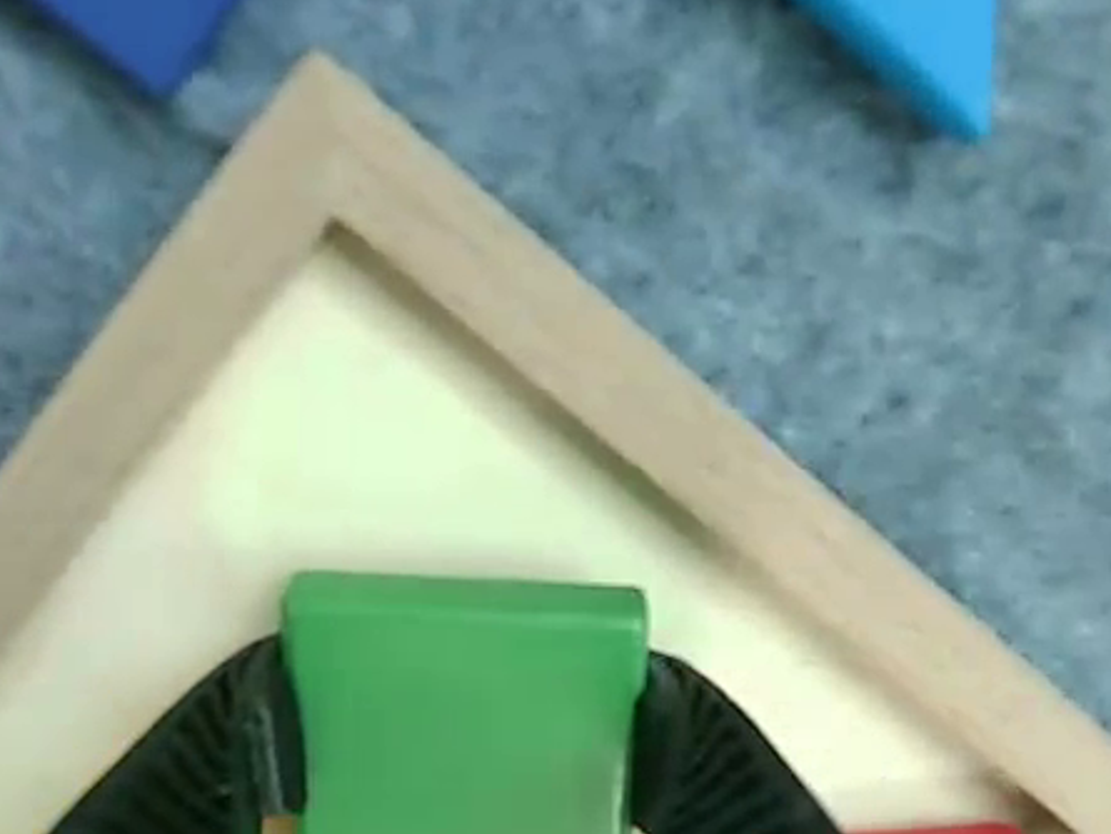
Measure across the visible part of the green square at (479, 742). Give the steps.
Actual size ≈ 3.1 cm
Opposite edges: (305, 734), (627, 749)
Apparent size = sqrt((627 - 305)^2 + (749 - 734)^2) = 322 px
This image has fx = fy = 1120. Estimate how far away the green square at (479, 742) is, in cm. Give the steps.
Distance from the camera = focal length * actual size / apparent size = 1120 * 3.1 / 322 = 10.8 cm
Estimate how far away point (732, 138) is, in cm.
10.4
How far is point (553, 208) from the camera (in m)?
0.107
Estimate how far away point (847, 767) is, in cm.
12.5
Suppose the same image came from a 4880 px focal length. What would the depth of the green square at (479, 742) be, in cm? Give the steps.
Distance from the camera = focal length * actual size / apparent size = 4880 * 3.1 / 322 = 47.0 cm
